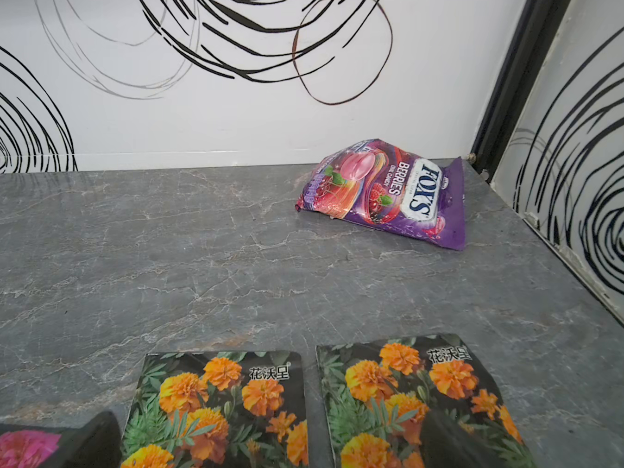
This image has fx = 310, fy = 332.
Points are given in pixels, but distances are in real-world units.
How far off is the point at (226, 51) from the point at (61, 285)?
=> 32 cm
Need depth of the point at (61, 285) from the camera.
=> 26 cm
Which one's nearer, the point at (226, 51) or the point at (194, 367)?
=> The point at (194, 367)
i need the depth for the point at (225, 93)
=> 43 cm
